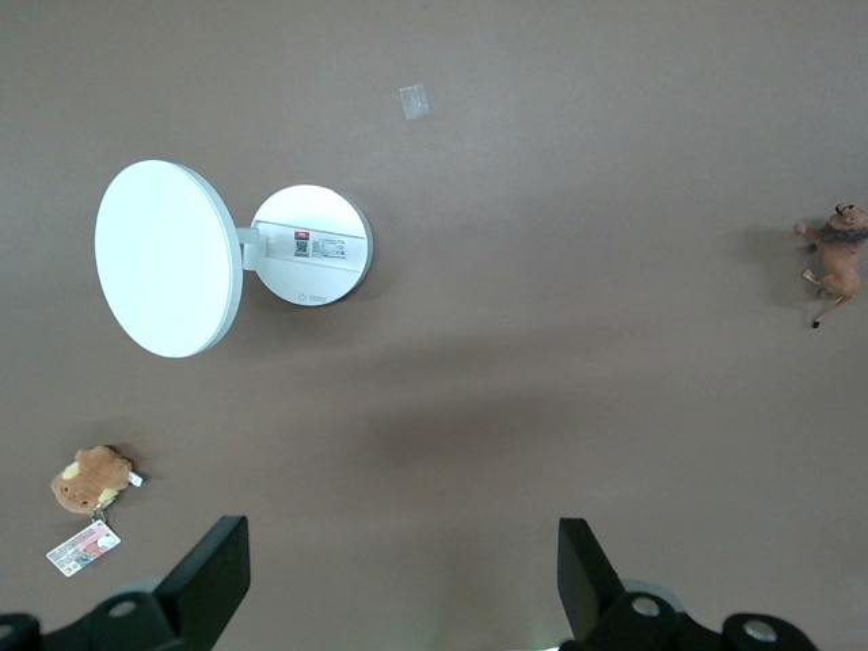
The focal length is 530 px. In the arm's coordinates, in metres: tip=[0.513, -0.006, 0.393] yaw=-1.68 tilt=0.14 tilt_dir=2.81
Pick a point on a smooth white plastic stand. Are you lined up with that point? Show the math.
Smooth white plastic stand: at (172, 254)
Where the gripper would land: (439, 305)
Offset right in the picture ~ -0.149 m
Offset up in the picture ~ 0.076 m
Picture right, in the arm's axes = (cos(yaw), sin(yaw)) = (cos(-1.68), sin(-1.68)) = (-0.109, -0.994)
Picture up, in the arm's axes = (-sin(yaw), cos(yaw)) = (0.994, -0.109)
Move = offset right * picture right + offset up * picture up = -0.149 * (-0.109, -0.994) + 0.076 * (0.994, -0.109) = (0.092, 0.140) m
Target = tip + move = (0.513, -0.006) + (0.092, 0.140) = (0.605, 0.134) m
Distance to move = sqrt(0.092**2 + 0.140**2) = 0.168 m
Lined up (within 0.02 m)? 0.168 >= 0.02, so no
